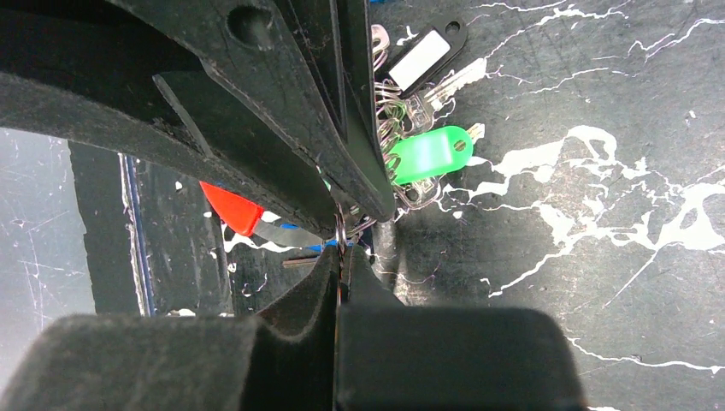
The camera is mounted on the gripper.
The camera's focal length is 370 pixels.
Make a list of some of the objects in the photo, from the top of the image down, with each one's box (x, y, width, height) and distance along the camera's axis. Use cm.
1. black key tag: [381, 15, 87, 83], 17.6 cm
2. silver key: [405, 57, 82, 78], 18.6 cm
3. green key tag: [390, 126, 84, 59], 15.8 cm

